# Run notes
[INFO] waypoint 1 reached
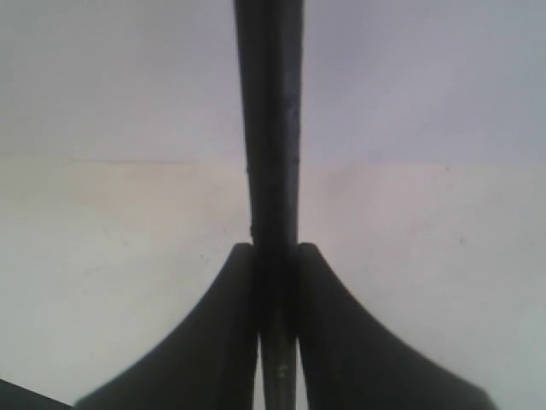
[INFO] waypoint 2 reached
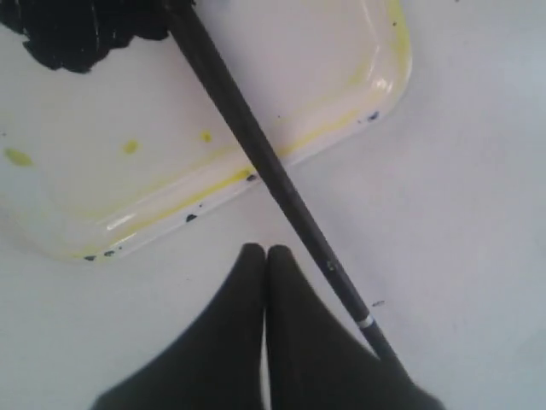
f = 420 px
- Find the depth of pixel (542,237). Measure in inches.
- 10.1 inches
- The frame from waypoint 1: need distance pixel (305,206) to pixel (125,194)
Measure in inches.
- 2.2 inches
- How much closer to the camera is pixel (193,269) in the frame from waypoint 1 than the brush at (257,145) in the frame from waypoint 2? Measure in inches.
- 1.9 inches
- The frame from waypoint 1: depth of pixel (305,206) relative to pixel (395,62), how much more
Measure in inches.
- 1.2 inches
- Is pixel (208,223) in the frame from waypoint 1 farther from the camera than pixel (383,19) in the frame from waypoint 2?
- No
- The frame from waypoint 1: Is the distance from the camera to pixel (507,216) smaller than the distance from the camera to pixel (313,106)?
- No
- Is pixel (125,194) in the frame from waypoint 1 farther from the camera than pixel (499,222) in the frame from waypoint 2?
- No
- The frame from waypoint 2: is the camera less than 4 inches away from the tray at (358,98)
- No
